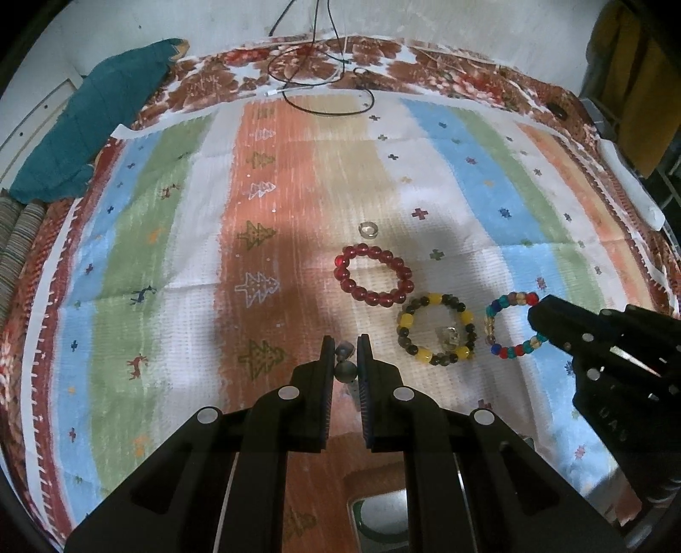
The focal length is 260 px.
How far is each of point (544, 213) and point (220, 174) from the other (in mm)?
504

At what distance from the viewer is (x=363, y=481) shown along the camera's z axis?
16.5cm

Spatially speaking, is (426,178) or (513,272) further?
(426,178)

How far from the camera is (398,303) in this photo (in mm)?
247

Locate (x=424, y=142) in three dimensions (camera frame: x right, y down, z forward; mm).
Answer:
(131, -228, 376)

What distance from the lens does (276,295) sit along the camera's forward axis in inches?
9.41

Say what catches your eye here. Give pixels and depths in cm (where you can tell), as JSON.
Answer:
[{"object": "red bracelet", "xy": [373, 274]}, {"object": "small clear ring", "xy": [369, 229]}, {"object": "multicoloured bracelet", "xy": [513, 325]}, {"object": "yellow-and-dark bracelet", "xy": [436, 329]}, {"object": "striped cloth", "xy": [468, 179], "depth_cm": 34.1}]

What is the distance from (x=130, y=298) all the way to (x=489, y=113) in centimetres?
80.4

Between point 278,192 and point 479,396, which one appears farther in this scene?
point 278,192

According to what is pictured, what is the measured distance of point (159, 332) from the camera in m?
0.21

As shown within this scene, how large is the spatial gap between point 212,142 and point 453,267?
0.40 m

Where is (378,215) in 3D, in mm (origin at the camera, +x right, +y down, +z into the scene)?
(38, -75, 294)

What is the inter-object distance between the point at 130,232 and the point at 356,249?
306 millimetres

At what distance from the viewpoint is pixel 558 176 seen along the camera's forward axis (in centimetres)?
40.3

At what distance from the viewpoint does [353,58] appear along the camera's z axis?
1.696 feet

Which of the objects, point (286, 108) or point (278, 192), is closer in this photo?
point (278, 192)

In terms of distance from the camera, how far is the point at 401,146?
363mm

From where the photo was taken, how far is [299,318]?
0.758 feet
